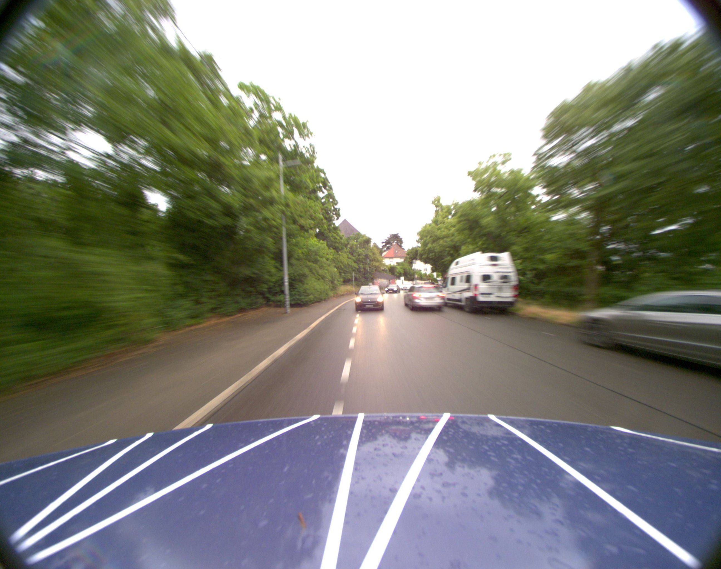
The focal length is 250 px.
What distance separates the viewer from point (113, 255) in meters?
6.41

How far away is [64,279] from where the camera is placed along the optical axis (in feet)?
16.4

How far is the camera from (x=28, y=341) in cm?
456

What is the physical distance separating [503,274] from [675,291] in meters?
6.13

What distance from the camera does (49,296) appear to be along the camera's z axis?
173 inches

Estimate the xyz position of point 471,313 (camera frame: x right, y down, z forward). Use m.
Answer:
(5.63, 1.35, 12.95)

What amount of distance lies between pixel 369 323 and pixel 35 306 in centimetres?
873

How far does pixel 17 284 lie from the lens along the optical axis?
4239 millimetres

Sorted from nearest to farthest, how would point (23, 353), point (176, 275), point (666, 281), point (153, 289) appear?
point (23, 353), point (153, 289), point (176, 275), point (666, 281)

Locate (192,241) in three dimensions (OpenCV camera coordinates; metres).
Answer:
(-6.92, -1.90, 10.34)

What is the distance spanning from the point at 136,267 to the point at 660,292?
19.1 m

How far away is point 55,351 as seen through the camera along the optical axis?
487 centimetres

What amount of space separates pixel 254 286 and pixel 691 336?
51.9 ft

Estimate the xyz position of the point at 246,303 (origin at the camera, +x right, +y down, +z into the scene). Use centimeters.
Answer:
(-616, 86, 1350)

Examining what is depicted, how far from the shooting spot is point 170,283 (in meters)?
9.40

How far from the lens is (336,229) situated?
33.6 meters

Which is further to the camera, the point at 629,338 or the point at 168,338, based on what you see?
the point at 168,338

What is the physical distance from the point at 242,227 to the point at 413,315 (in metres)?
8.54

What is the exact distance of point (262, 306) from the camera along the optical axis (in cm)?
1547

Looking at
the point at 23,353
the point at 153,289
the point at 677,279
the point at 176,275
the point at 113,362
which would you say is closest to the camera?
the point at 23,353

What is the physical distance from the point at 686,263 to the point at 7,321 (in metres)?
21.5

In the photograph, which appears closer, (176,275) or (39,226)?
(39,226)

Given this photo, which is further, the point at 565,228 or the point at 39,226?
the point at 565,228
